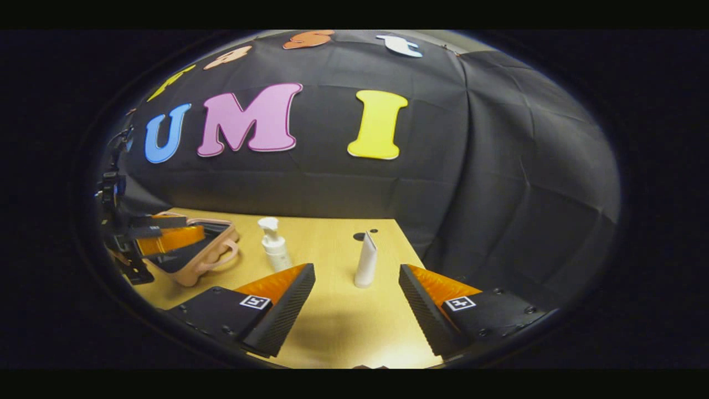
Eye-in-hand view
the depth at the white pump bottle near column 274, row 249? Use mm. Digits only. -> 272
Depth of the wooden table near column 333, row 332 from the viewer? Use mm. Digits only. -> 202
How much more distant from the viewpoint is the spot at pixel column 344, row 159 than the spot at pixel column 303, row 272? Use mm. Digits only. -> 359
Estimate the distance that separates the wooden table near column 333, row 332 and the white pump bottle near column 274, row 249. Use mm. Digits only. -> 198
How much greater is the camera distance to the spot at pixel column 263, row 164 than to the spot at pixel column 255, row 306? Use mm. Digits only. -> 390
Please verify whether the lens is less than 100 millimetres from the white tube near column 366, row 264. Write 1 for yes and 0 for no. -> 0
